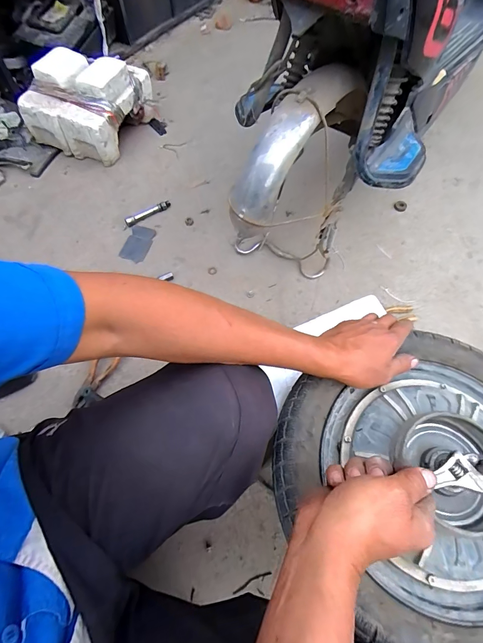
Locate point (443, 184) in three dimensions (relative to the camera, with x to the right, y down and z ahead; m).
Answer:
(0.640, -0.434, 1.054)

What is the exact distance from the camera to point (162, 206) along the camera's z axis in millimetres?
985

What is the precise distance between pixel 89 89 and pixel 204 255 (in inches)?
24.98

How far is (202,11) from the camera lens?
2038 mm

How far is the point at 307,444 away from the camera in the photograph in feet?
1.269

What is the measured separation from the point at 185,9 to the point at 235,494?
2.584 meters

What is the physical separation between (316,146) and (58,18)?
1.153m

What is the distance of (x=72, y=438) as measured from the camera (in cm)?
37.0

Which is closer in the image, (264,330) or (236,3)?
(264,330)

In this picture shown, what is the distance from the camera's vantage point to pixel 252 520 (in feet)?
2.069

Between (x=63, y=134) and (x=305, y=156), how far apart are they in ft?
2.431

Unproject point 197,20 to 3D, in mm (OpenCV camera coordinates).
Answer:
(-269, -1862, 2050)

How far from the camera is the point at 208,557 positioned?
599mm

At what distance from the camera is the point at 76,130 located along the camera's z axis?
39.21 inches

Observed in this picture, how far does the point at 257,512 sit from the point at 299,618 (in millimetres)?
440

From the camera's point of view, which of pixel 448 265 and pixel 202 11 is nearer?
pixel 448 265

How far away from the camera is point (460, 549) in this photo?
0.339 meters

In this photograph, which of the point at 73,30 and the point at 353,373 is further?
the point at 73,30

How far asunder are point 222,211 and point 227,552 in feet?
2.784

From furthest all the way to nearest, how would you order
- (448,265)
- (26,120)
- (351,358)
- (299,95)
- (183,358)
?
(26,120) > (448,265) > (299,95) > (351,358) > (183,358)

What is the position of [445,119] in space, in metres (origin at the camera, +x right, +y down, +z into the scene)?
(0.752, -0.744, 1.226)

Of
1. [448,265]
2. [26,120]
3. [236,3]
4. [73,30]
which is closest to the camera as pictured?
[448,265]

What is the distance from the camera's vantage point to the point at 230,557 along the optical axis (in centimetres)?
60.5
